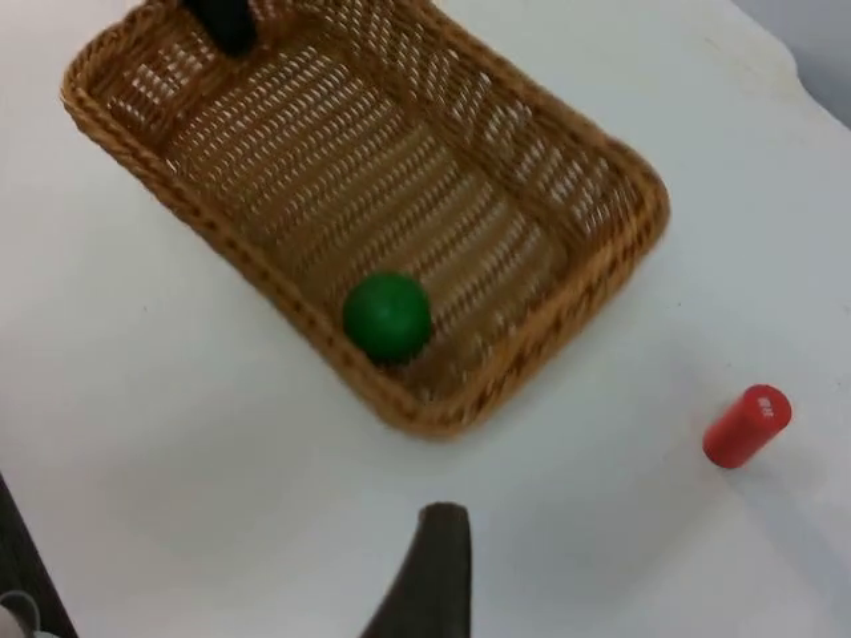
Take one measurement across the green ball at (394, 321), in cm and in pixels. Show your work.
Physical span ≈ 5.5 cm
Edge pixels: (357, 284), (420, 347)
Apparent span = √((420 - 357)² + (347 - 284)²) = 89 px
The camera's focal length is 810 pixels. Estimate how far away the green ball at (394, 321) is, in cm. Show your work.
Distance = focal length × physical span / apparent span = 810 × 5.5 / 89 = 50.1 cm
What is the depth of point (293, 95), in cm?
62.3
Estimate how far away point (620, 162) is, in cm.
49.4
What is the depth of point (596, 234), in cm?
52.9
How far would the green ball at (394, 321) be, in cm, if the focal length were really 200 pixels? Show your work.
Distance = focal length × physical span / apparent span = 200 × 5.5 / 89 = 12.4 cm
